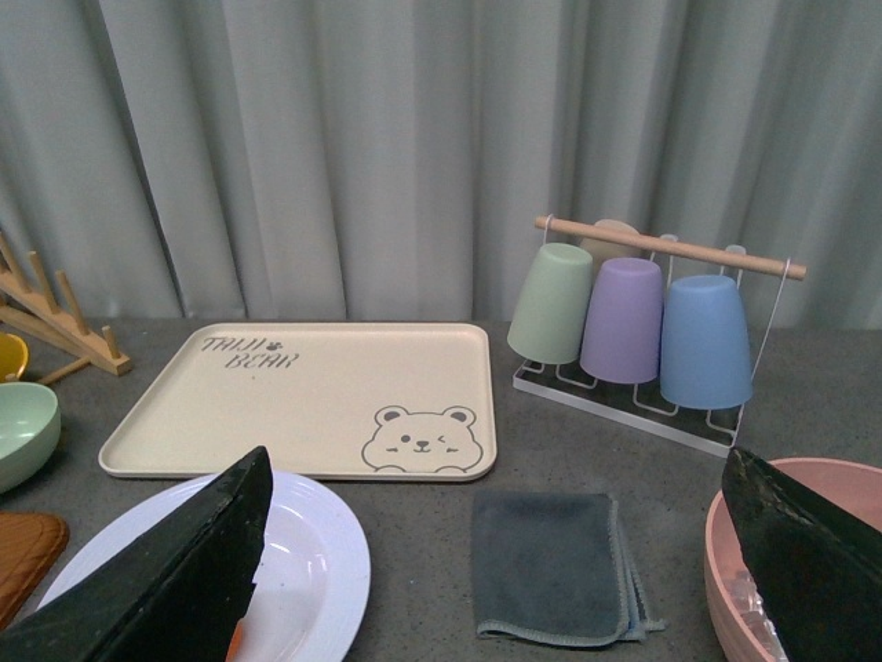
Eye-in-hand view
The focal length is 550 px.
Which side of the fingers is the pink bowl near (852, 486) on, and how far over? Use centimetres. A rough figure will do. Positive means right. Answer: +28
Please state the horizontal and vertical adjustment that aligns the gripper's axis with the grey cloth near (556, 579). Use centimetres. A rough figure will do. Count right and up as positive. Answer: +8, -28
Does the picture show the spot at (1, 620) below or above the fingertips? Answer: below
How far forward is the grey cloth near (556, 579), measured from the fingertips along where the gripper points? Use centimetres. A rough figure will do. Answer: 18
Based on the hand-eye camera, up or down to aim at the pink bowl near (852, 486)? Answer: down
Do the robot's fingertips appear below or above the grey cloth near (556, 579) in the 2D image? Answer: above
